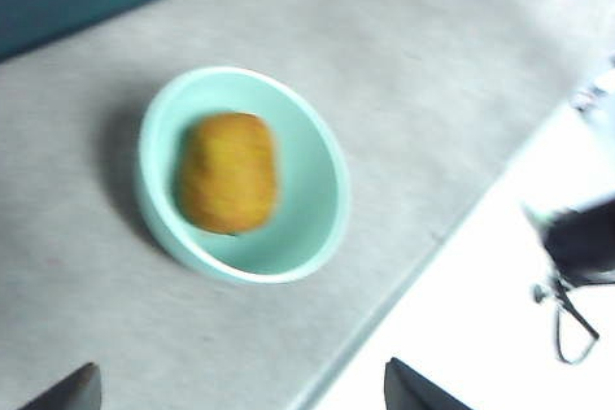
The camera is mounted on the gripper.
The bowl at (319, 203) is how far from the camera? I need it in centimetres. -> approximately 33.6cm
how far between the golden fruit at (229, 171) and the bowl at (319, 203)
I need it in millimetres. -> approximately 57mm
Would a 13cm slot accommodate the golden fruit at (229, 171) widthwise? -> yep
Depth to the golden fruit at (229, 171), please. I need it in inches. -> approximately 12.5in
